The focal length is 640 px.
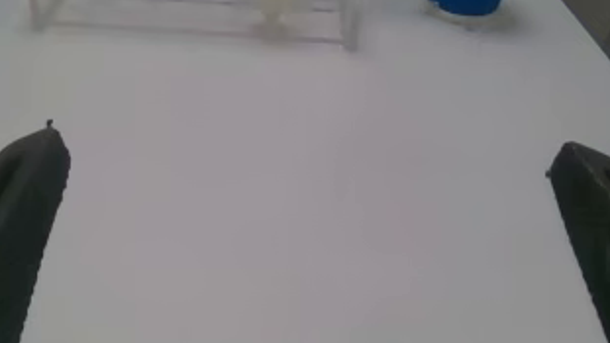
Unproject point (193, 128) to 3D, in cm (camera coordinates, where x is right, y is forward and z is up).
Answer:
(-6.8, 38.0, 2.6)

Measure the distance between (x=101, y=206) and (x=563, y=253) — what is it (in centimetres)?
23.6

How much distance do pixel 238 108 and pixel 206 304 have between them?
157 millimetres

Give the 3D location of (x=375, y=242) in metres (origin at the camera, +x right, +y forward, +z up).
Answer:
(0.035, 0.323, -0.035)

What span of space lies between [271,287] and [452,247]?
9.6 cm

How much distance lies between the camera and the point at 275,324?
0.275 meters

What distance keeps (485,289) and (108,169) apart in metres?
0.204

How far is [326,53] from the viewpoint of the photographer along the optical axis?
46.7cm

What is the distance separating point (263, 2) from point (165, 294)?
0.834 ft

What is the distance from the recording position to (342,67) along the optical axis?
0.454 meters

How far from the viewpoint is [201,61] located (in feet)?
1.451

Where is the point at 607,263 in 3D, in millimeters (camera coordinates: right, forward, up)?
(48, 104, -15)

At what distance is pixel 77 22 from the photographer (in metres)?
0.467

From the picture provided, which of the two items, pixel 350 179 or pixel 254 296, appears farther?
pixel 350 179

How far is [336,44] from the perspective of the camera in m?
0.480

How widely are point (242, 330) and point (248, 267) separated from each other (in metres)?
0.036

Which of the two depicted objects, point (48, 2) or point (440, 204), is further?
point (48, 2)

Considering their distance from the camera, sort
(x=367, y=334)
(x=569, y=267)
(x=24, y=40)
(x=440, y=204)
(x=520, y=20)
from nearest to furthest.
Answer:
(x=367, y=334) < (x=569, y=267) < (x=440, y=204) < (x=24, y=40) < (x=520, y=20)

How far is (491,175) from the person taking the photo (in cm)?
37.5

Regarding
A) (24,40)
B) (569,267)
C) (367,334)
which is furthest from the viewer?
(24,40)

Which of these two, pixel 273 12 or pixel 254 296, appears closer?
pixel 254 296

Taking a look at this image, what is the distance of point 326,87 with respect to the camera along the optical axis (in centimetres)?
43.1

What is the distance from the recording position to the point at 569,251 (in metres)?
0.331
